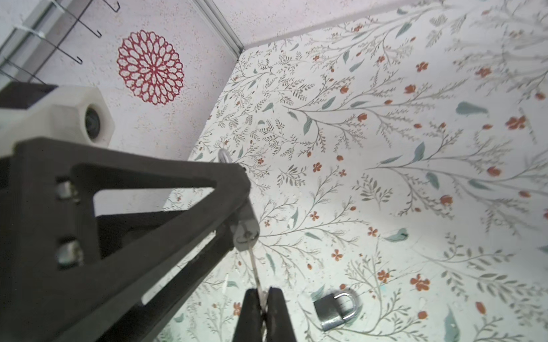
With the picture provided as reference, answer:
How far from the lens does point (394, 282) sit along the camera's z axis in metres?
0.260

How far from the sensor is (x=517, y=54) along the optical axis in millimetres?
294

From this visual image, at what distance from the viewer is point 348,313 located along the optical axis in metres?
0.267

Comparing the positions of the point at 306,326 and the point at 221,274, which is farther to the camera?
the point at 221,274

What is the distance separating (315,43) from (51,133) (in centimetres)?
53.1

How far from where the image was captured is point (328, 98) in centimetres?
43.2

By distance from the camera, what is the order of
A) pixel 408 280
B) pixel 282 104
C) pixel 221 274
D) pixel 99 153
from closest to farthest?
pixel 99 153
pixel 408 280
pixel 221 274
pixel 282 104

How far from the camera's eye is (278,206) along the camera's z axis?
1.277ft

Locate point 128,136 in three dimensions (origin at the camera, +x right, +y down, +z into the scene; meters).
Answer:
(-0.382, -0.085, 0.567)

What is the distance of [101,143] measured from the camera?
13.7cm

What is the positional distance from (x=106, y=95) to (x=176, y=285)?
591 millimetres

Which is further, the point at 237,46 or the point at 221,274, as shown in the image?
the point at 237,46

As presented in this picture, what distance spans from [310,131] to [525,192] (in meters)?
0.277

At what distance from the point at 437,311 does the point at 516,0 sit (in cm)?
40.2

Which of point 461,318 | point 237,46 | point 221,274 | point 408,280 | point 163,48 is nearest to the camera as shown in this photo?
point 461,318

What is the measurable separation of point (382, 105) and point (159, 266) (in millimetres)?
382

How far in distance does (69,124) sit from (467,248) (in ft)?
1.149

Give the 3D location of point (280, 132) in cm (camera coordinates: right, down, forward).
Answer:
(1.3, -7.4, 46.2)

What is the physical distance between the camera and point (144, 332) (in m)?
0.089

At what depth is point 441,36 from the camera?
14.23 inches

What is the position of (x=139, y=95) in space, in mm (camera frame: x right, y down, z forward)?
(-355, -187, 573)

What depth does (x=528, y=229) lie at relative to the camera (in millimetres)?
224
